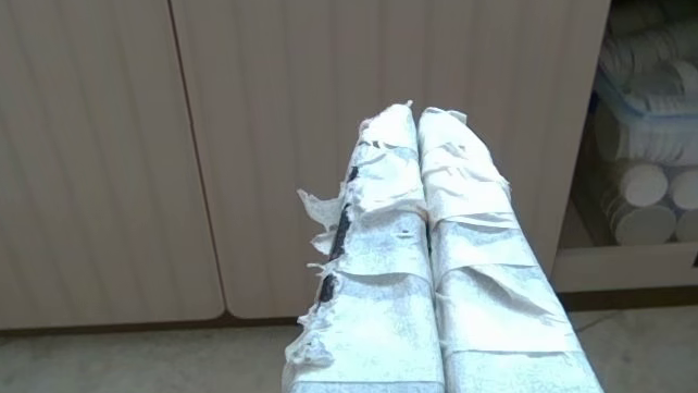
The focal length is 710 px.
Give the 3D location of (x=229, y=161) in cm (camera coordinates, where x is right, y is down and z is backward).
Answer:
(-13.1, -3.9, -77.6)

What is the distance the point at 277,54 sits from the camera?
0.693m

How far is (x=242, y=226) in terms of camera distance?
0.837 metres

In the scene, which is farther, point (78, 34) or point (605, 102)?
point (605, 102)

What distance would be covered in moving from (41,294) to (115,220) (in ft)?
0.550

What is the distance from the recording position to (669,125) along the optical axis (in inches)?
33.08

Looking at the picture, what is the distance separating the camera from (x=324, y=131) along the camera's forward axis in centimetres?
75.5

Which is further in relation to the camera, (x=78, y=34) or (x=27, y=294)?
(x=27, y=294)

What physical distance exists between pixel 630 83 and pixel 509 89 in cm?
30.0

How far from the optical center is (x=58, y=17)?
655mm

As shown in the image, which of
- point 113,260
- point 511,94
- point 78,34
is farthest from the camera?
point 113,260

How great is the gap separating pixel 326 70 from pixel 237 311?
37.8 centimetres

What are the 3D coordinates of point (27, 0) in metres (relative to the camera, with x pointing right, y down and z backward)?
(-0.294, -0.179, -0.643)

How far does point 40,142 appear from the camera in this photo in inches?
29.36

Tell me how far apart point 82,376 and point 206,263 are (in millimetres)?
234

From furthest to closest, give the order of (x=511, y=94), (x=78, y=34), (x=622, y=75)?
(x=622, y=75) > (x=511, y=94) > (x=78, y=34)

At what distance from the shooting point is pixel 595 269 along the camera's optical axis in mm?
944

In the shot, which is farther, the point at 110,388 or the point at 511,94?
the point at 110,388

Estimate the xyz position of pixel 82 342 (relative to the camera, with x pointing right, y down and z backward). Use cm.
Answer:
(-36.3, 19.7, -96.8)

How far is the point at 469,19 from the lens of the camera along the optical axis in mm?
678

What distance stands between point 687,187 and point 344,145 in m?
0.471

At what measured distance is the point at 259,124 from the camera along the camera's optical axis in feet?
2.447

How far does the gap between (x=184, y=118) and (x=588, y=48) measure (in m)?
0.417
